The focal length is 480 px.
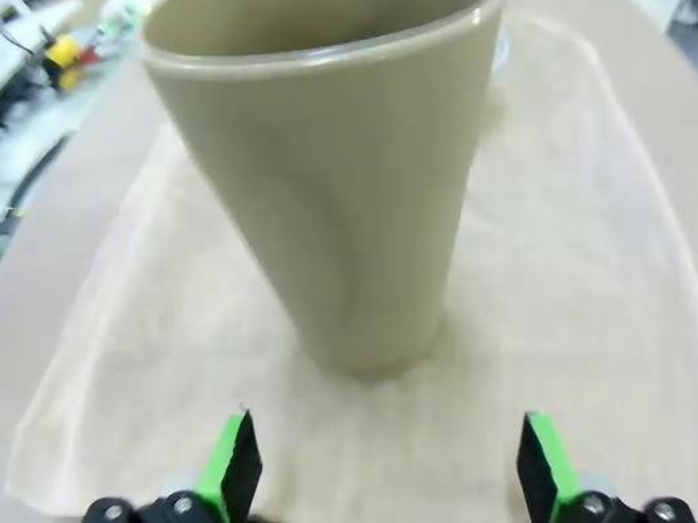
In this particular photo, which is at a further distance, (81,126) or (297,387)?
(81,126)

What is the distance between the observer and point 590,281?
21.6cm

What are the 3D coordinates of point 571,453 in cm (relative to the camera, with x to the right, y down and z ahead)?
(8.9, 7.7, 16.9)

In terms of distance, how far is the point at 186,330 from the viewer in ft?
0.756

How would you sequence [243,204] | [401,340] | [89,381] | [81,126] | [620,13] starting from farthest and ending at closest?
[620,13] → [81,126] → [89,381] → [401,340] → [243,204]

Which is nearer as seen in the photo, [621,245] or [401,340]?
[401,340]

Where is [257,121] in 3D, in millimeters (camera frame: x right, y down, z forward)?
(-17, -26, 85)

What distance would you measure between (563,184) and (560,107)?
0.077 metres

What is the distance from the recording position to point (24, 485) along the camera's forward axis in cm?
19.6

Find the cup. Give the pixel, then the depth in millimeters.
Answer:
(335,166), 95 millimeters

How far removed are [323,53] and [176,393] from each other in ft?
0.597

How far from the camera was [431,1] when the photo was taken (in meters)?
0.129

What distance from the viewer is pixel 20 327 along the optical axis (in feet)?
0.854

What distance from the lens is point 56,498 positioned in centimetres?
19.1

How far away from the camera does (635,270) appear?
0.212 m

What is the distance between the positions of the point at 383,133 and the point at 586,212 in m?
0.195

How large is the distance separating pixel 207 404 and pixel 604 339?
18.4 cm

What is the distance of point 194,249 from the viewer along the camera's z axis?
10.36 inches
